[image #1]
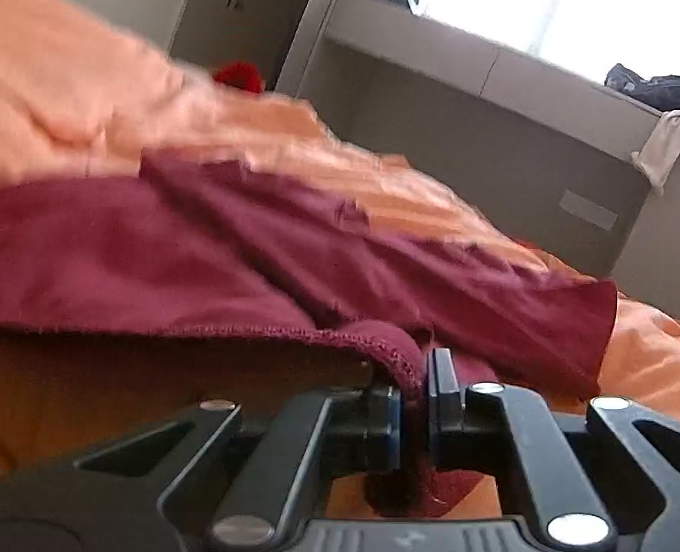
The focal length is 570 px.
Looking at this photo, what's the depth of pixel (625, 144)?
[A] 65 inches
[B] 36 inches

A

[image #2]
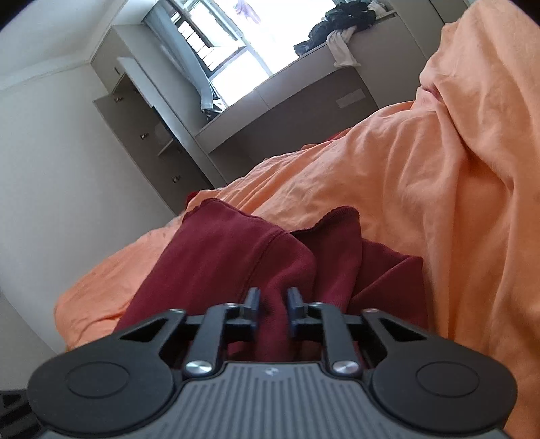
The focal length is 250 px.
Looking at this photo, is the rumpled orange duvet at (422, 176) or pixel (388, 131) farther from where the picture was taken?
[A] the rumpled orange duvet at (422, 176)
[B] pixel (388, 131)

B

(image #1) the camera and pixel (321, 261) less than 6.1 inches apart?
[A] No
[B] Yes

A

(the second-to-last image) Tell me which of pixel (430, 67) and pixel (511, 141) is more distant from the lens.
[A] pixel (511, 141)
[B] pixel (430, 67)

A

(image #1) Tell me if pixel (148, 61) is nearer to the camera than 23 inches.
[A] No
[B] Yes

A

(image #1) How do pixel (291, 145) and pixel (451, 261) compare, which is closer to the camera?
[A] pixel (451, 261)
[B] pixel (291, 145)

A

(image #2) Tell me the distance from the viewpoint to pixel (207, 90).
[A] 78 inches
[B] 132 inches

A

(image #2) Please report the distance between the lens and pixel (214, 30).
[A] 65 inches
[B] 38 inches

A

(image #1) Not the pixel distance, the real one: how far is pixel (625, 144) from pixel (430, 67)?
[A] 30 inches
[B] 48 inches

A

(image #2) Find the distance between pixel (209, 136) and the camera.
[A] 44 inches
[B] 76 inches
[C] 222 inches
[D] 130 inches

B

